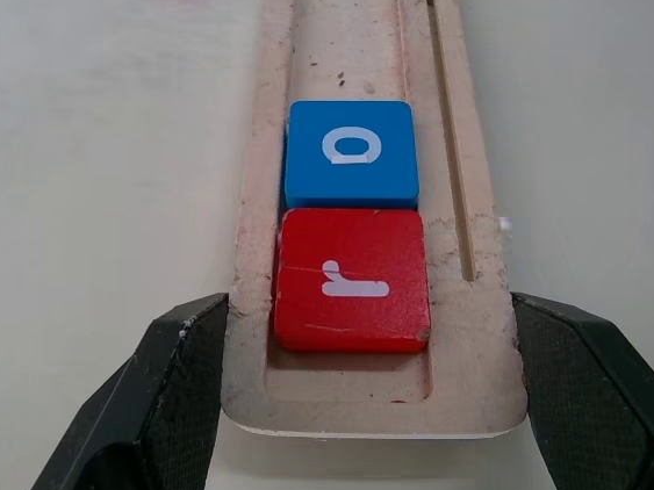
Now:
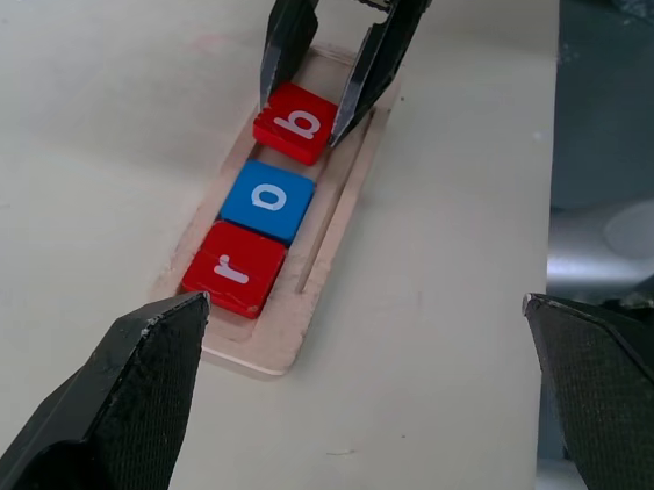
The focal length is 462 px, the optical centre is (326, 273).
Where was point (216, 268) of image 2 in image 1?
[326, 288]
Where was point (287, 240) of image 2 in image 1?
[413, 202]
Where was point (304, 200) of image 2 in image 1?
[408, 133]
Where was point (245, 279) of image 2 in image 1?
[384, 288]
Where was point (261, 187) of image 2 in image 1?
[333, 134]
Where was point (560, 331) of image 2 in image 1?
on the gripper
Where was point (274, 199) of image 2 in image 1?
[362, 145]
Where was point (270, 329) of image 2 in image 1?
[457, 359]
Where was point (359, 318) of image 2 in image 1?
[580, 288]
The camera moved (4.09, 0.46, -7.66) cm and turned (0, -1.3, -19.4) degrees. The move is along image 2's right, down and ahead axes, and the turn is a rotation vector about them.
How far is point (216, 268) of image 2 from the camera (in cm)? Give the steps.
Same point in image 1: (326, 288)
Lens distortion: small
Without the rotation = (326, 288) rotated by (0, 1.3, 19.4) degrees = (331, 289)
Shift in x = 331 − 216 = 115 px
Pixels from centre = 331 − 326 = 5 px
Depth = (focal length × move right − pixels from centre × move ahead) ÷ shift = (462 × 4.09 − 5 × (-7.66)) ÷ 115 = (1889.58 − (-38.3)) ÷ 115 = 1927.88 ÷ 115 = 16.8 cm
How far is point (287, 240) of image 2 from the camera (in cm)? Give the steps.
Same point in image 1: (413, 202)
Lens distortion: small
Without the rotation = (413, 202) rotated by (0, 1.3, 19.4) degrees = (442, 237)
Shift in x = 442 − 287 = 155 px
Pixels from centre = 442 − 326 = 116 px
Depth = (focal length × move right − pixels from centre × move ahead) ÷ shift = (462 × 4.09 − 116 × (-7.66)) ÷ 155 = (1889.58 − (-888.56)) ÷ 155 = 2778.14 ÷ 155 = 17.9 cm
